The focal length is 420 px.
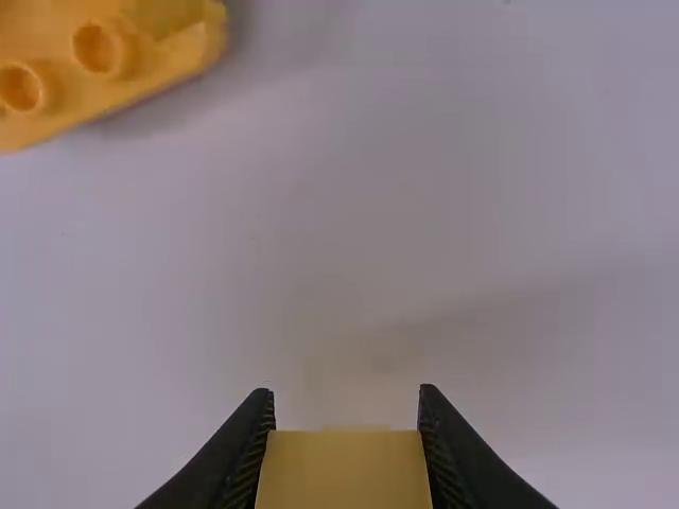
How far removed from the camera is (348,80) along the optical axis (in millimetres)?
86

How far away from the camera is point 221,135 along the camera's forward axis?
0.092 metres

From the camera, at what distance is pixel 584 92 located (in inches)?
3.34

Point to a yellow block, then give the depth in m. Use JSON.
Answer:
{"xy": [346, 472], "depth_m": 0.078}

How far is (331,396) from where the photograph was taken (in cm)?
12.3

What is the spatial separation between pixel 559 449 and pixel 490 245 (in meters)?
0.075

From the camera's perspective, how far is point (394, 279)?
0.345 ft

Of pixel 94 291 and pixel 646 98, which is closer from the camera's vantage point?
pixel 646 98

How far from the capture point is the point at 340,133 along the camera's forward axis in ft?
0.297

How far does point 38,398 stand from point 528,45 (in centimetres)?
16.5

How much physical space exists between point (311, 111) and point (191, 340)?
0.071 m

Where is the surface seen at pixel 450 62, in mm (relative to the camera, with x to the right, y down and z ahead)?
(22, -40, 84)

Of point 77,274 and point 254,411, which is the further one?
point 77,274

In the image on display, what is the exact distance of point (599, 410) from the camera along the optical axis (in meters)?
0.121

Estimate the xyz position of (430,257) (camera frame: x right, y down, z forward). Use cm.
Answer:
(2.2, -0.1, 10.2)

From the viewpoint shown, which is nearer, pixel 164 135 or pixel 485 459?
pixel 485 459

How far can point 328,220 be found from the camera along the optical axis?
0.326 feet

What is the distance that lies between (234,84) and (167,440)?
11.2 centimetres
